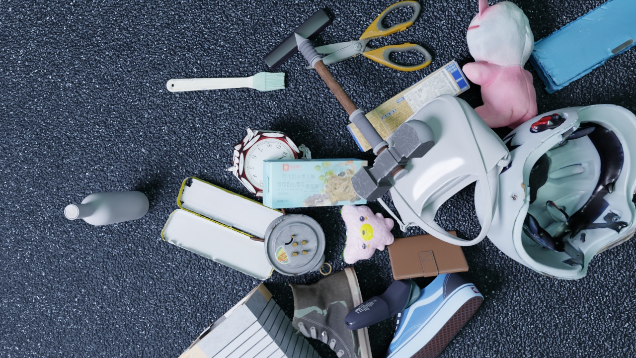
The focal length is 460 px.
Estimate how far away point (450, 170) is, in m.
0.641
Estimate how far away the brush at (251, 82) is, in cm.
81.7
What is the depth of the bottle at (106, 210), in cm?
73.5
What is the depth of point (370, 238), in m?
0.755
